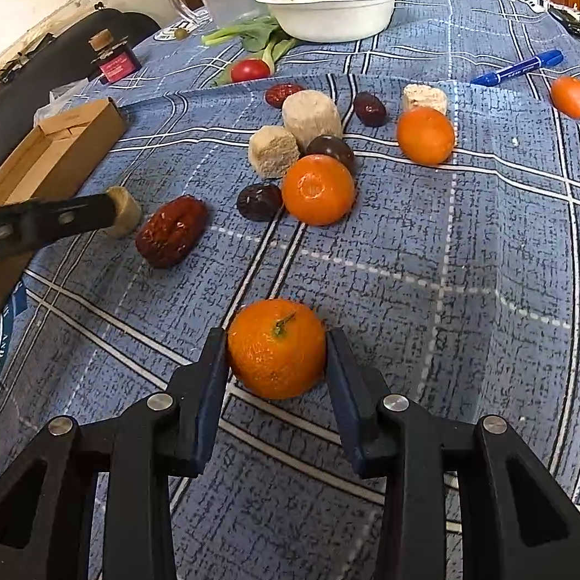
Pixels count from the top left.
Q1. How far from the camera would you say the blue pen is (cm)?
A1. 18.3 cm

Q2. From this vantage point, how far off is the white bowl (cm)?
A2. 23.1 cm

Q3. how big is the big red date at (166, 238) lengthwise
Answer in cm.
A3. 4.4 cm

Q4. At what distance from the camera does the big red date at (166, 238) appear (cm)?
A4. 16.8 cm

